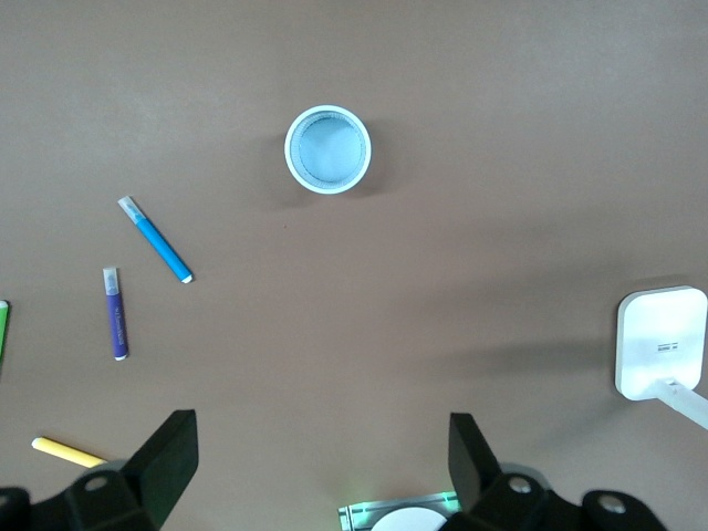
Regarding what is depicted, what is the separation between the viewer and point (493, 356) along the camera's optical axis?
0.622 m

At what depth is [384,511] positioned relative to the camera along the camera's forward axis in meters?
0.688

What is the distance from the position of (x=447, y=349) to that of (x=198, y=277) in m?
0.361

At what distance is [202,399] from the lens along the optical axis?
624 mm

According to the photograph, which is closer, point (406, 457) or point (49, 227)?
point (49, 227)

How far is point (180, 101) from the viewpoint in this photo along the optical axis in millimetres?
516

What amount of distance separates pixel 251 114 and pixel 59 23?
0.776ft

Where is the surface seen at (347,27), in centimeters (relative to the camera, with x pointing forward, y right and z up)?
(50.1, -1.0, 28.3)

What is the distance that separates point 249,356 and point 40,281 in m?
0.296

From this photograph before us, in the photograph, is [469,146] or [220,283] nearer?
[469,146]

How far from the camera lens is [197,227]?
0.558 meters

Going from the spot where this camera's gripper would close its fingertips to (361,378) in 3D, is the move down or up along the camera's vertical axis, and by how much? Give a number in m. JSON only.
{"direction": "down", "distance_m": 0.103}

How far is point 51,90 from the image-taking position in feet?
1.668

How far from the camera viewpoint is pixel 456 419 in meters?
0.141

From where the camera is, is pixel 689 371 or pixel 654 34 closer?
pixel 654 34

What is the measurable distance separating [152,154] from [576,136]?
538 millimetres

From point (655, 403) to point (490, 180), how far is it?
441 millimetres

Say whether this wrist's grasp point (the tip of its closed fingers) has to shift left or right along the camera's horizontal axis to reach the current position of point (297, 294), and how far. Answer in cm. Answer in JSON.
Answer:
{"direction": "left", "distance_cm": 7.1}

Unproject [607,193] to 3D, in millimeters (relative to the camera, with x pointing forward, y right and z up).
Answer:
(564, 333, 98)

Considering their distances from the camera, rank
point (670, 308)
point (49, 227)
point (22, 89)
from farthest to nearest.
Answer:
point (670, 308) > point (49, 227) > point (22, 89)

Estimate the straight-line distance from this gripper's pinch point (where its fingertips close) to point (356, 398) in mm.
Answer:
488

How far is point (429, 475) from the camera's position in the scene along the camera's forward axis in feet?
2.207

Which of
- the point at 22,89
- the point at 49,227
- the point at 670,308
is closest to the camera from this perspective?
the point at 22,89

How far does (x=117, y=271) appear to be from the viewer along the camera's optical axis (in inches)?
22.43

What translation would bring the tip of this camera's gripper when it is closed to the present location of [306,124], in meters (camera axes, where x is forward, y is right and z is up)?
(0.321, -0.046, 0.222)

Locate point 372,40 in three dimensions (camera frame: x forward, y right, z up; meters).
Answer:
(0.506, 0.018, 0.269)

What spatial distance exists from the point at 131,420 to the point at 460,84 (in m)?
0.655
